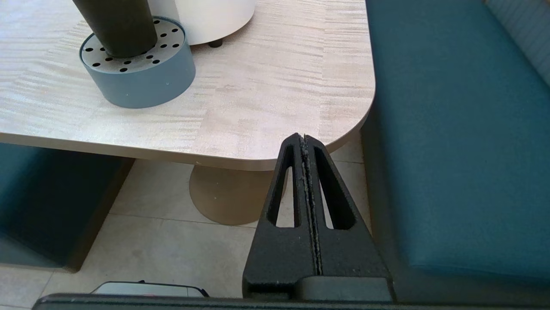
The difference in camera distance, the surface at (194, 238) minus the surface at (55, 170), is 0.27 m.
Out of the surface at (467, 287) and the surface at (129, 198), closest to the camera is the surface at (467, 287).
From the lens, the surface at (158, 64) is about 0.30 m away.
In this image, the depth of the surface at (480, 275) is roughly 0.51 m.
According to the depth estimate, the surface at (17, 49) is 0.39 m from the camera.
